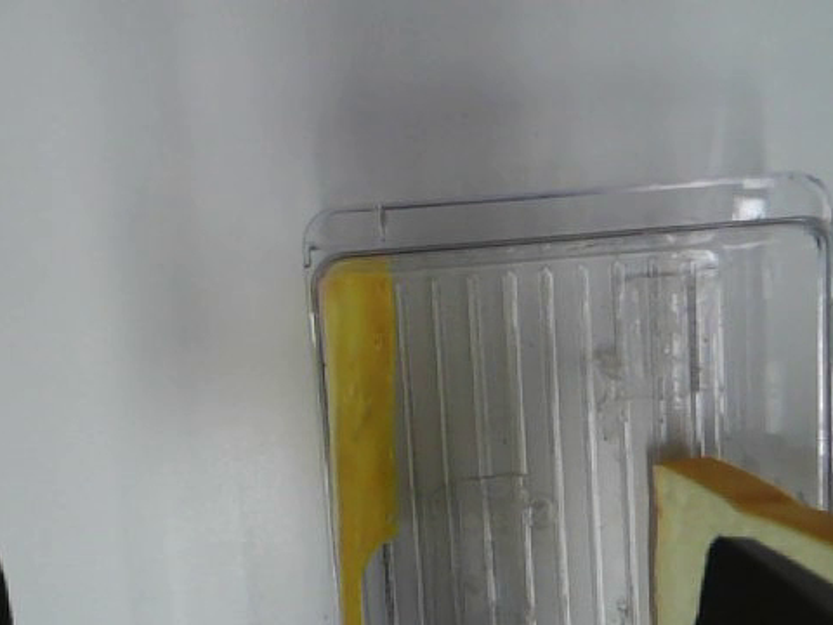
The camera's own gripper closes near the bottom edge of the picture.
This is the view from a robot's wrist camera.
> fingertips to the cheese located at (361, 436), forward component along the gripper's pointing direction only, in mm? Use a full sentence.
The forward distance from the fingertips along the gripper's pointing direction to the cheese located at (361, 436) is 120 mm.
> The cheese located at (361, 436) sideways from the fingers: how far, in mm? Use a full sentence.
In the left-right direction, the cheese located at (361, 436) is displaced from the claw by 4 mm to the right.
